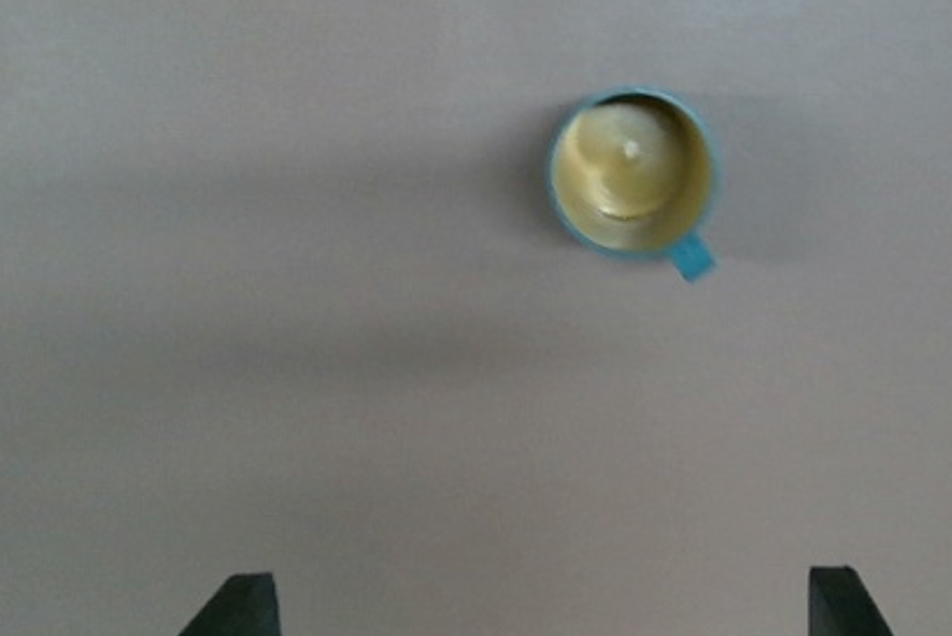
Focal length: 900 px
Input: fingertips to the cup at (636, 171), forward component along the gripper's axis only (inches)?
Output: 14.8 inches
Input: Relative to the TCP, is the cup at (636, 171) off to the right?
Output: Yes
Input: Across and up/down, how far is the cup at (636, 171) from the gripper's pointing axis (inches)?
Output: 1.3 inches to the right, 2.6 inches up
